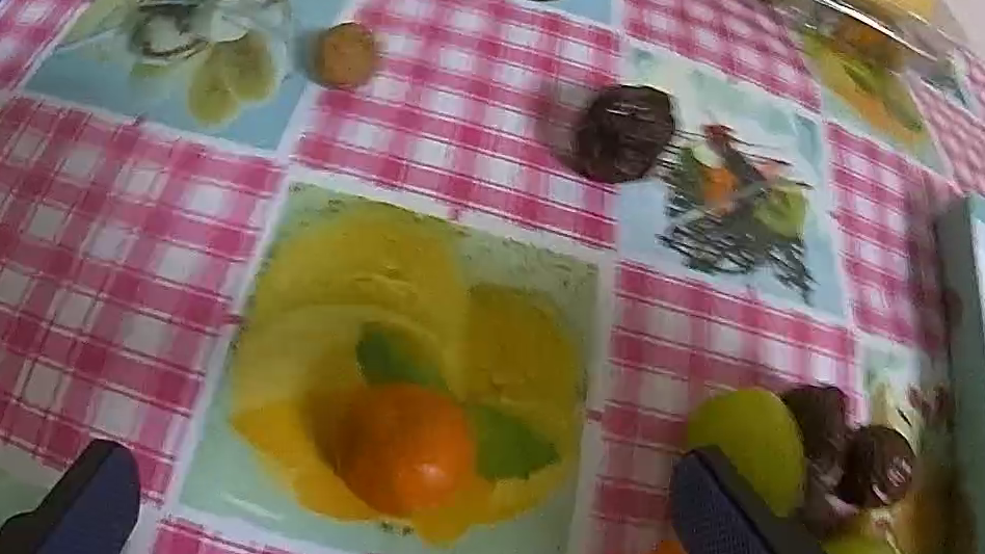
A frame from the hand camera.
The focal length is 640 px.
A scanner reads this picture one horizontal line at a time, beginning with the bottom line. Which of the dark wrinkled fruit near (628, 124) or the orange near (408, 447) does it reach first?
The orange
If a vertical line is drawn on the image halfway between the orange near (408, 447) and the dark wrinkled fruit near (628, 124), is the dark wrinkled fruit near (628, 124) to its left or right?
Right
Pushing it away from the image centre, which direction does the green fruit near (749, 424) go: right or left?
Right
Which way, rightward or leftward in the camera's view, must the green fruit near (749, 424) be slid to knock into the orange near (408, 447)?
Leftward
